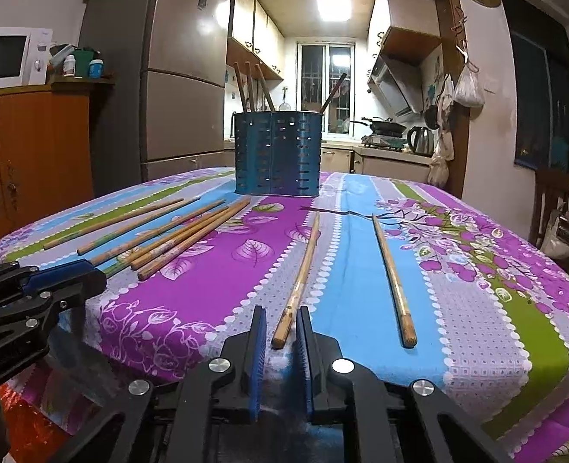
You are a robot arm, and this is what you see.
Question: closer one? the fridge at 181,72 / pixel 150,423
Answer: Pixel 150,423.

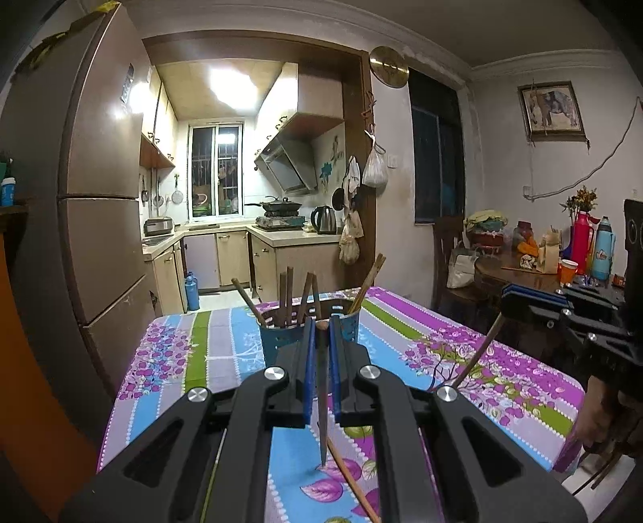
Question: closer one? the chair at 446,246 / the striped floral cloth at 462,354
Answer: The striped floral cloth.

